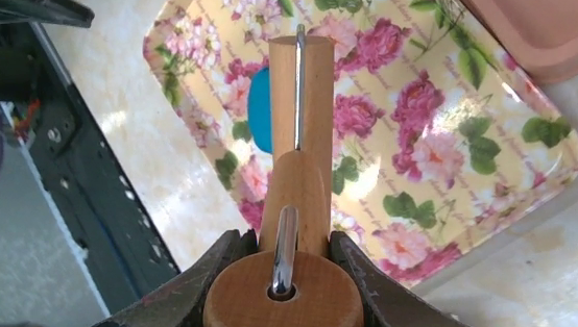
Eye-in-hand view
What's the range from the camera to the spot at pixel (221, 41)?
about 370 millimetres
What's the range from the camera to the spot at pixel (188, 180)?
about 408 millimetres
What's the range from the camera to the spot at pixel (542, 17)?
about 244 millimetres
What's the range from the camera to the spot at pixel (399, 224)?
about 301 millimetres
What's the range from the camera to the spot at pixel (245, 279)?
about 96 millimetres
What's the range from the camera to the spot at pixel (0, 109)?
about 564 millimetres
